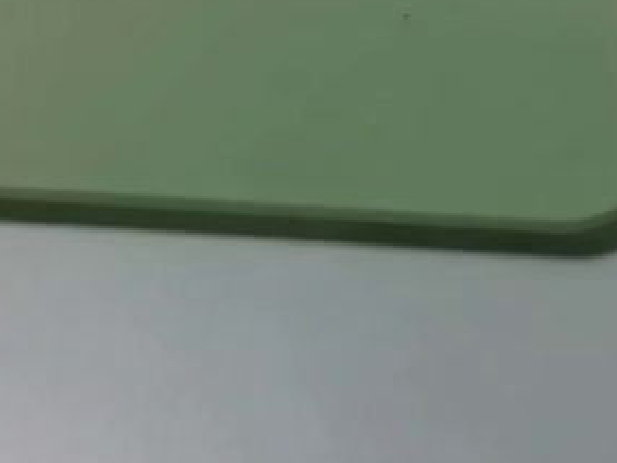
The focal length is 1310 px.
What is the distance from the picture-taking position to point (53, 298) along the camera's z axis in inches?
14.33

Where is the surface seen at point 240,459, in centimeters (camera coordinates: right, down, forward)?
(-1.7, 5.8, 33.4)

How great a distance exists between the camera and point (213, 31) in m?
0.401

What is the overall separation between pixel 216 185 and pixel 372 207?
0.045 metres

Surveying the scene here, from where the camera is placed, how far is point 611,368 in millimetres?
338

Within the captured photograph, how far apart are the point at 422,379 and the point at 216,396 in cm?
5.4

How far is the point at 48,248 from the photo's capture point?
37.3 cm

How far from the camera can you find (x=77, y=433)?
0.342 meters

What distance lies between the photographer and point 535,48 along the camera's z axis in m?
0.389

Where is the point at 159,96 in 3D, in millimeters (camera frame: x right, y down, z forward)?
(-43, -39, 391)

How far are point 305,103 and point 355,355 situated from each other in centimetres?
8.1

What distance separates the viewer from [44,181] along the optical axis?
0.380 metres

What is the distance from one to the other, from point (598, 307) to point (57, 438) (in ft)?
0.476

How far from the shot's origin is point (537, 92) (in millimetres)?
382

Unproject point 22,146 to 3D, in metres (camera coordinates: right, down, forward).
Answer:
(-0.082, -0.024, 0.387)

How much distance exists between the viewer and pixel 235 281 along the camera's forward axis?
36.2cm

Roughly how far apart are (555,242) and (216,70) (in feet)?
0.371
